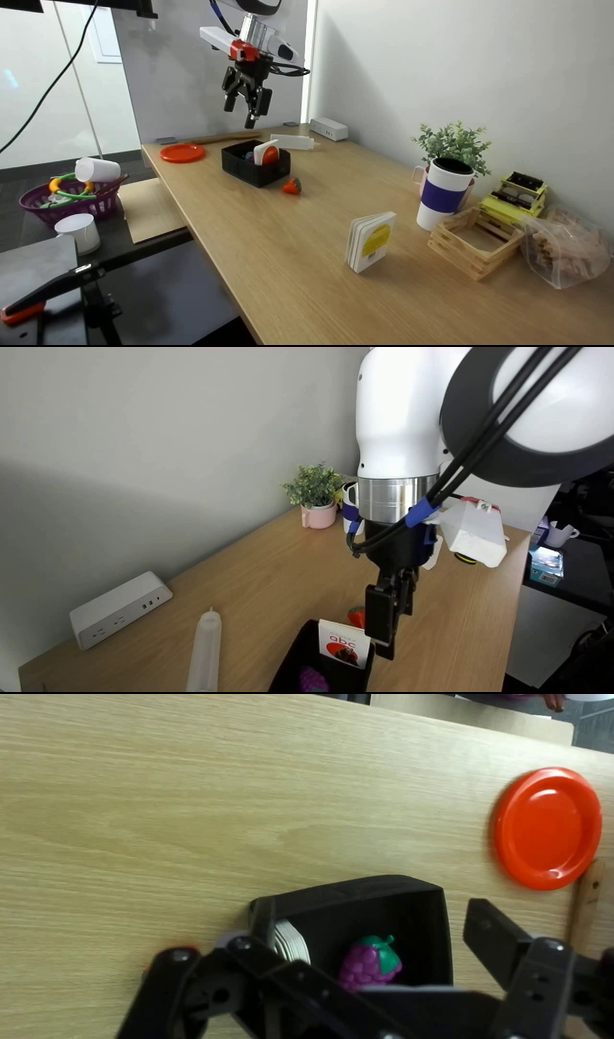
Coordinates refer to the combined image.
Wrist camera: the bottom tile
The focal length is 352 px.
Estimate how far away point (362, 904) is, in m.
0.344
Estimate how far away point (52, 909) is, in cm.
29.6
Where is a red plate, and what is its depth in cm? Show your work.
Position in the image: (549, 828)
Opposite edges: (517, 883), (574, 771)
Span in the image = √((574 − 517)² + (883 − 771)²) = 126 px
Real span ≈ 13.4 cm
Distance from the camera = focal length × real span / span in the image = 352 × 13.4 / 126 = 37.4 cm
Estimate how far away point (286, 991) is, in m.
0.087
